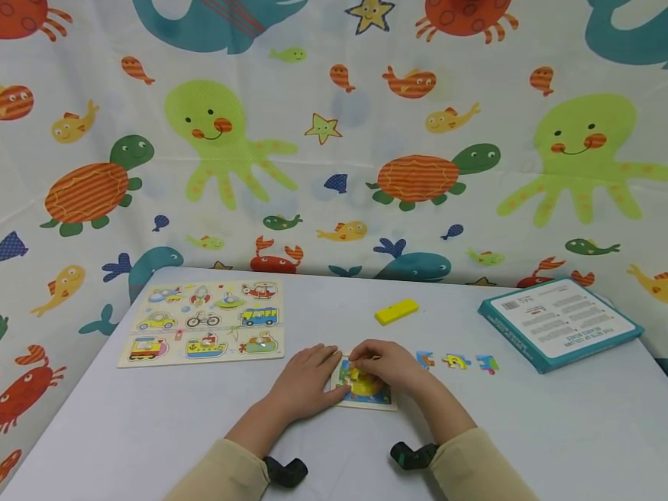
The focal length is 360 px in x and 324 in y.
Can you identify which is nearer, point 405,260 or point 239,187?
point 239,187

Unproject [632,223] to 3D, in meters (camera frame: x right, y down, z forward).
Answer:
(0.535, -0.053, 0.682)

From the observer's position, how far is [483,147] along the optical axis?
64.9 centimetres

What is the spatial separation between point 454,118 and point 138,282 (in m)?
0.740

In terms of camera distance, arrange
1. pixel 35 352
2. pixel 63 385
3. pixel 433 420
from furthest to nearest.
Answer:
pixel 63 385
pixel 35 352
pixel 433 420

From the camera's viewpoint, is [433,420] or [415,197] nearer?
[433,420]

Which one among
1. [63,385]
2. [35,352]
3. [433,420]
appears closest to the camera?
[433,420]

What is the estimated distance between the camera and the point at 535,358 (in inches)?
25.60

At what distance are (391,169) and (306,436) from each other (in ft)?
1.720

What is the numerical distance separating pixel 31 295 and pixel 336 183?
22.72 inches

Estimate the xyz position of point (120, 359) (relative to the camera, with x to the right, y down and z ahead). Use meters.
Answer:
(-0.386, 0.220, 0.619)

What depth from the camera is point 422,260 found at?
0.840 m

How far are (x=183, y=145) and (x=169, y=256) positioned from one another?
31.1 centimetres

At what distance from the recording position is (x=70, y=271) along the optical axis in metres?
0.624

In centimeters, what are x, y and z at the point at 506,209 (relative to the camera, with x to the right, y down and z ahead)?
(33.5, -9.0, 72.4)

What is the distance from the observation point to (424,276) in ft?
2.861

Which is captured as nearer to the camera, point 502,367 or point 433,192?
point 502,367

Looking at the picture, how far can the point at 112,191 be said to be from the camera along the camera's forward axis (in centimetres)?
64.5

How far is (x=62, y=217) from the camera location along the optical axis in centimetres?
58.3

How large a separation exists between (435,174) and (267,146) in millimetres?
317

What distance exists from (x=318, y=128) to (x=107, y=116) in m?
0.356

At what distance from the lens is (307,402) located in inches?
21.27

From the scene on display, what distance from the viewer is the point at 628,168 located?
629 millimetres
